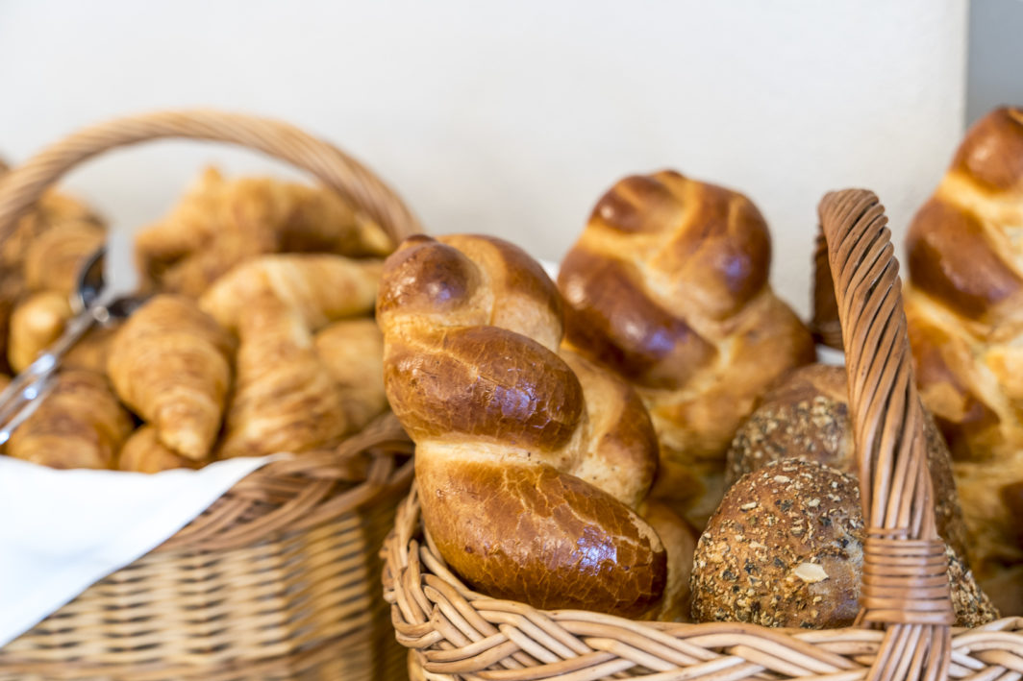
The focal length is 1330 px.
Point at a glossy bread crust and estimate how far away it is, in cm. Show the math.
Position in the image: (515, 432)
Edges: (415, 238), (610, 612)
Apparent size = √((610 − 415)² + (612 − 238)²) = 422 px
Actual size ≈ 20.6 cm
Distance = focal length × actual size / apparent size = 1330 × 20.6 / 422 = 64.9 cm
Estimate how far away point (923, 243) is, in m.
0.794
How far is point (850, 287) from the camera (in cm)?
59.9
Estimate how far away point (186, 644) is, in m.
0.783
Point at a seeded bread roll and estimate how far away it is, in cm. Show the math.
Position in the image: (796, 553)
Edges: (702, 539), (976, 583)
Apparent size = √((976 − 702)² + (583 − 539)²) = 278 px
Actual size ≈ 13.1 cm
Distance = focal length × actual size / apparent size = 1330 × 13.1 / 278 = 62.7 cm
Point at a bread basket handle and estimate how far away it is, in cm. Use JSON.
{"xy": [887, 472], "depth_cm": 54.9}
